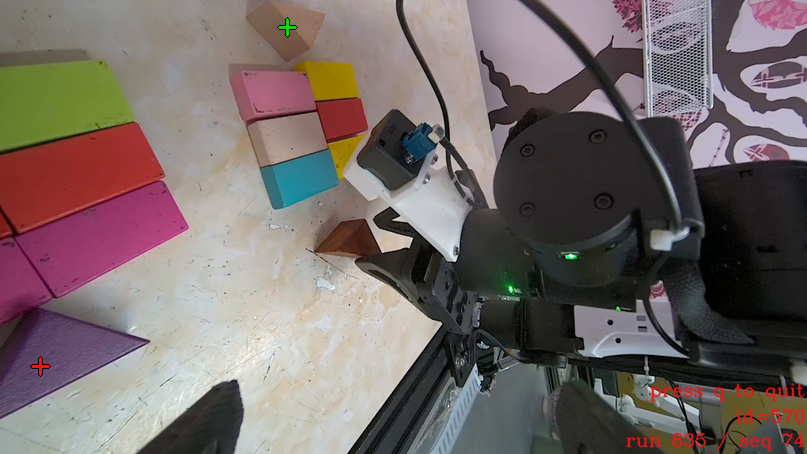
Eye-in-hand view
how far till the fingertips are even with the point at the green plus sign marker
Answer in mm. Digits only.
216
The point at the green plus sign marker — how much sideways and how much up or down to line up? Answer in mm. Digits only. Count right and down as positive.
[-78, -90]
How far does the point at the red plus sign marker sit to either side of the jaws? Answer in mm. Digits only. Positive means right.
-135
